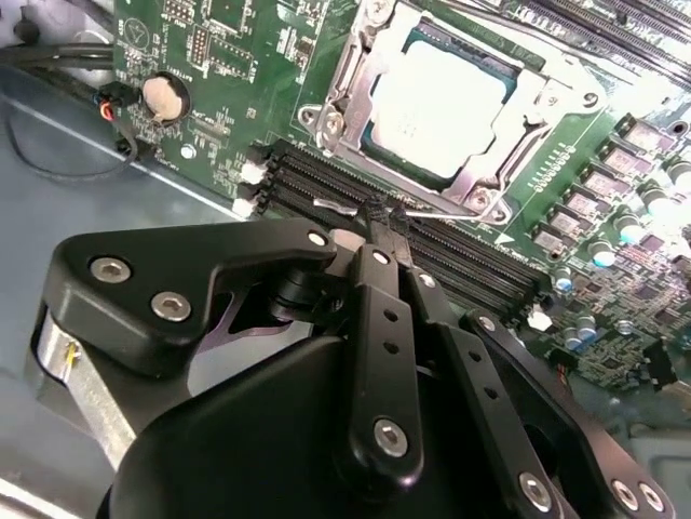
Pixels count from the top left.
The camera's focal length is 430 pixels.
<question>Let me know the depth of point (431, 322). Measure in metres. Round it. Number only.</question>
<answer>0.10</answer>
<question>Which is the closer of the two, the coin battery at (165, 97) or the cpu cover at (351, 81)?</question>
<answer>cpu cover</answer>
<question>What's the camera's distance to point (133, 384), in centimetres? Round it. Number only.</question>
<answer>7</answer>
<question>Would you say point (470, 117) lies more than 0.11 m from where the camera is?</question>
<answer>Yes.</answer>
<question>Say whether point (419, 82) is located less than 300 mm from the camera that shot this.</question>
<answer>Yes.</answer>
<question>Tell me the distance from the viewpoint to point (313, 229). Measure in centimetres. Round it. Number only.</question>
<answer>12</answer>
